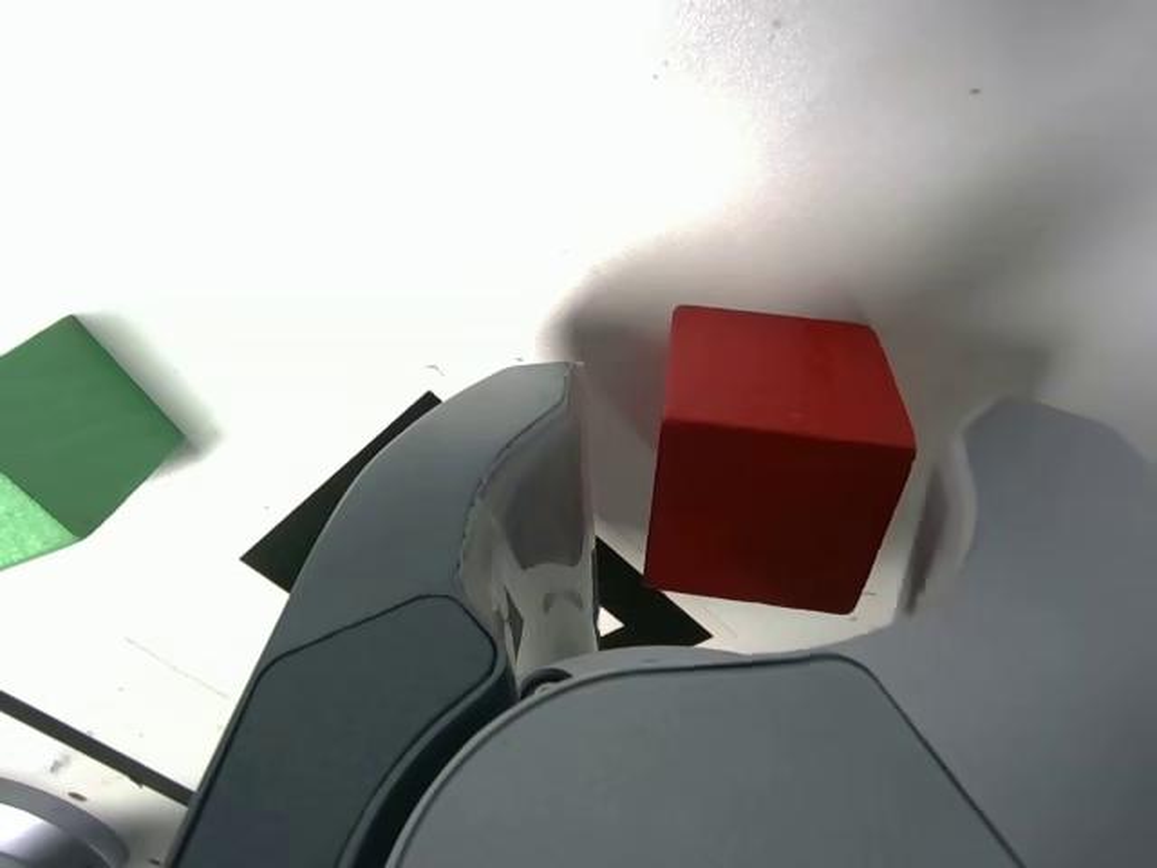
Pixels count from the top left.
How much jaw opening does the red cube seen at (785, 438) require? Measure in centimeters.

3.9

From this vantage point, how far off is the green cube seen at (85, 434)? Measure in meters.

0.164

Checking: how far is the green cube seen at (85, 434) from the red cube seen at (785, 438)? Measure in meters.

0.157

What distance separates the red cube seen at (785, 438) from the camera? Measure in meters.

0.110

